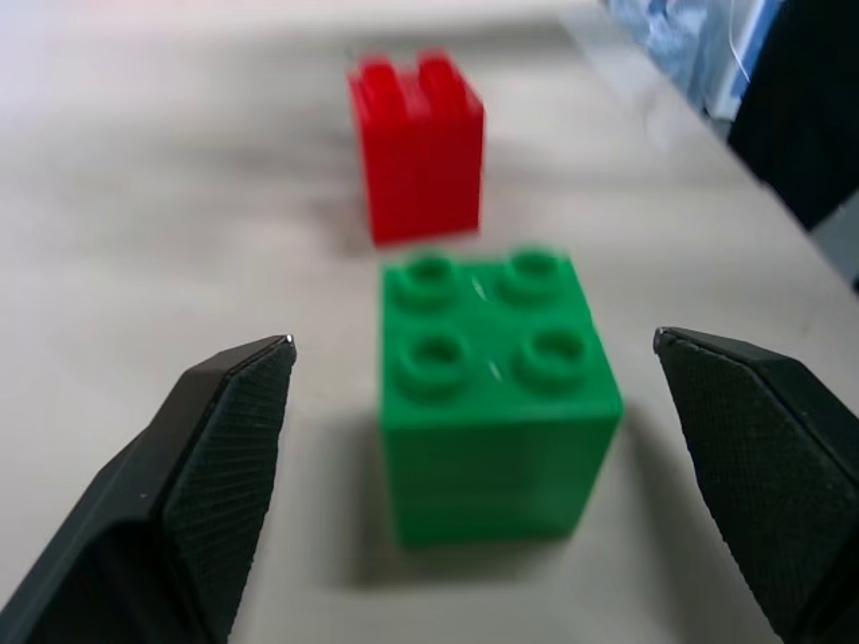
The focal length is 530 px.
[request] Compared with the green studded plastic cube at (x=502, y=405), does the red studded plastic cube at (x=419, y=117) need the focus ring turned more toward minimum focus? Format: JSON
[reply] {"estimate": "no"}
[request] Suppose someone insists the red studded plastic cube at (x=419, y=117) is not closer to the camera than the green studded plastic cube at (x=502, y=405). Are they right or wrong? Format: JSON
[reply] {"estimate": "right"}
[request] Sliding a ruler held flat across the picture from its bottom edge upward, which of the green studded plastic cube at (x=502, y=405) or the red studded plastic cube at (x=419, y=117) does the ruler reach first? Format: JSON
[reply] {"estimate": "the green studded plastic cube"}
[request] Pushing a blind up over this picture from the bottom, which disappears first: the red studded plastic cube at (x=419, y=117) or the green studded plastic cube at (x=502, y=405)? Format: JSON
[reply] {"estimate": "the green studded plastic cube"}
